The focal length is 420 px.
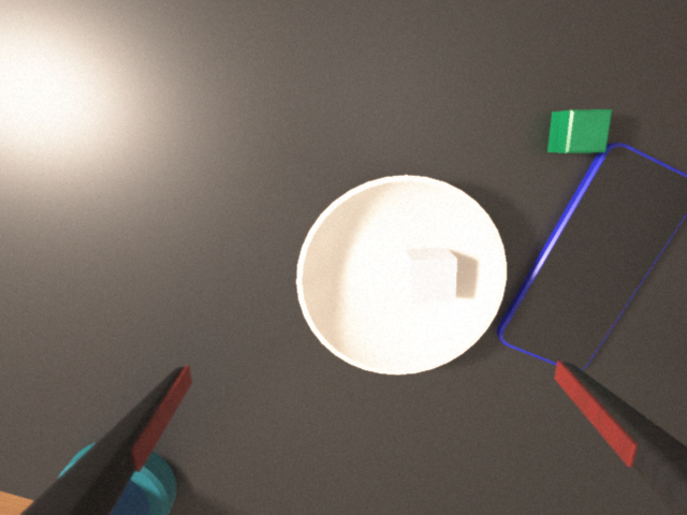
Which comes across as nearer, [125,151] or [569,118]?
[569,118]

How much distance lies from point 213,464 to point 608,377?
0.325m

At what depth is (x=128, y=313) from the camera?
30.5cm

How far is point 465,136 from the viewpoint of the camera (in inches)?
10.80

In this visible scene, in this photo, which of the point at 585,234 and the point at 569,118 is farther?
the point at 585,234

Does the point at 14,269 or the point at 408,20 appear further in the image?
the point at 14,269

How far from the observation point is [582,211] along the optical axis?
0.922 ft

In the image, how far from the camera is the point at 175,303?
0.303 m

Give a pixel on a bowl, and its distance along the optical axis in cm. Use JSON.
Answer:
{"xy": [370, 275], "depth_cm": 29.5}

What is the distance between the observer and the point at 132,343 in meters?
0.312

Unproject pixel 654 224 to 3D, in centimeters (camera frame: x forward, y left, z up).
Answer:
(28.4, -21.2, 2.2)

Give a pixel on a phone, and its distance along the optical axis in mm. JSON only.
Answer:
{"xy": [596, 256], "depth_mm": 290}

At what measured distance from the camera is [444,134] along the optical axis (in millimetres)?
274

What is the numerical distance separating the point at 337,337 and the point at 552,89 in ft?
0.704

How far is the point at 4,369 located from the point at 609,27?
0.483 m

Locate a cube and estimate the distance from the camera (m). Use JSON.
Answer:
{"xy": [579, 131], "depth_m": 0.250}

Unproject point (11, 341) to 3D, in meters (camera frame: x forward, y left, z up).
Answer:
(0.309, 0.247, -0.063)

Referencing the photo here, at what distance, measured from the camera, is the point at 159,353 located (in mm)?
314

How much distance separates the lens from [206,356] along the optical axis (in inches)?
12.42

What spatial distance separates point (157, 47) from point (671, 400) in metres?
0.456
